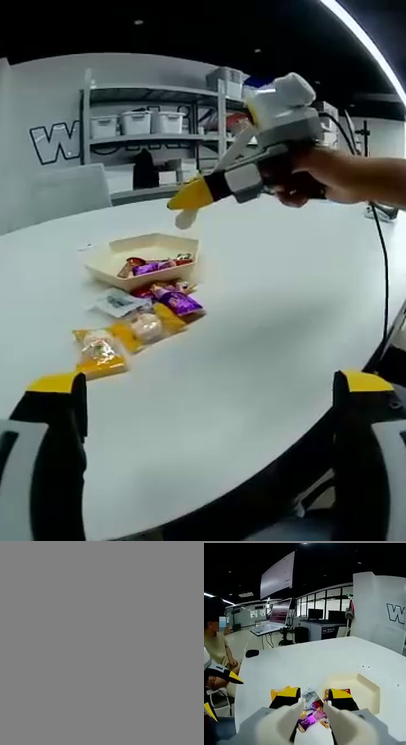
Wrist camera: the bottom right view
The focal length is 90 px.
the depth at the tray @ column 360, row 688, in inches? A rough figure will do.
approximately 10 inches
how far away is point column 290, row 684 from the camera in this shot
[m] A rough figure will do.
approximately 0.30 meters
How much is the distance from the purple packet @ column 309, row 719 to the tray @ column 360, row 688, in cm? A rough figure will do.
approximately 22 centimeters
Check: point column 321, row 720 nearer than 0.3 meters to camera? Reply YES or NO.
YES
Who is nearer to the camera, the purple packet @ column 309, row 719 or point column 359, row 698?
the purple packet @ column 309, row 719
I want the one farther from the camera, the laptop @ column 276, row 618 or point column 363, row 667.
the laptop @ column 276, row 618
